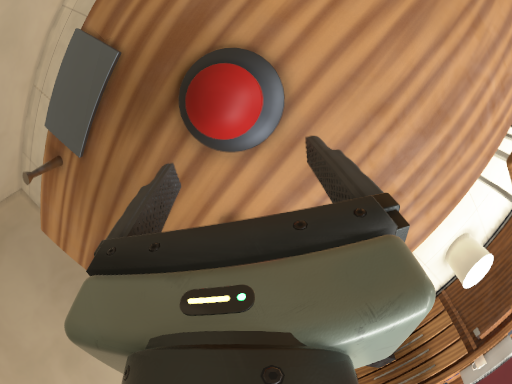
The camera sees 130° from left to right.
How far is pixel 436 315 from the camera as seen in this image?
1.295 m

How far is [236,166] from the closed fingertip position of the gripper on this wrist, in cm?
7.0

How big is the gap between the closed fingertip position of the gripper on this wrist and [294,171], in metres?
0.088

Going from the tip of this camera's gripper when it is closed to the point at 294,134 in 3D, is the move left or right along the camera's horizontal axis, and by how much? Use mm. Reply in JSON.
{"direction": "right", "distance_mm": 54}

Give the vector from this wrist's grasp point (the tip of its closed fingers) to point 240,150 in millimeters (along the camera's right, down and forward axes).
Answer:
(-3, -19, 48)

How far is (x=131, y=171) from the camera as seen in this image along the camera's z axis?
0.263 meters

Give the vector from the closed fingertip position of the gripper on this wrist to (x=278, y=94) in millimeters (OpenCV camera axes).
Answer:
(35, -69, 19)

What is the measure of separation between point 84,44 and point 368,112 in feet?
1.176

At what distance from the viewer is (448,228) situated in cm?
117.5

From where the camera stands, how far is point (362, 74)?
198 mm

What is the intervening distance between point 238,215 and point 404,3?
337 mm

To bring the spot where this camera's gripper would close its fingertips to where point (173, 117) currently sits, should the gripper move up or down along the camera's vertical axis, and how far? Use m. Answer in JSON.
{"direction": "up", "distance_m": 0.059}

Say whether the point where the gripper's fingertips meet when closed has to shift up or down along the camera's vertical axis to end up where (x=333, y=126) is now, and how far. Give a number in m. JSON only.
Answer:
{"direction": "up", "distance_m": 0.046}

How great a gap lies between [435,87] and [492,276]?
2.093 meters

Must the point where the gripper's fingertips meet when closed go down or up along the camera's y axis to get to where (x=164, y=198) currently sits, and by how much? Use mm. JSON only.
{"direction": "down", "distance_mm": 29}

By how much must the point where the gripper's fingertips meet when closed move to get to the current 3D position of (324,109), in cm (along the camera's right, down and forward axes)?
(8.5, -6.2, 3.5)

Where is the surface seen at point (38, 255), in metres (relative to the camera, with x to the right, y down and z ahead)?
(-1.674, 0.489, 1.101)

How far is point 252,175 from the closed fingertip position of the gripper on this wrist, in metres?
0.073

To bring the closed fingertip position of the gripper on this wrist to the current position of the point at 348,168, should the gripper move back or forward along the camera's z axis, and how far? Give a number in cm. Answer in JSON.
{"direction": "back", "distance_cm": 6.7}

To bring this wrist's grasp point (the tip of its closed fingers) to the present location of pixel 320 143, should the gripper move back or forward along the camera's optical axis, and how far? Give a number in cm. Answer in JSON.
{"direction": "back", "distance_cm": 2.7}
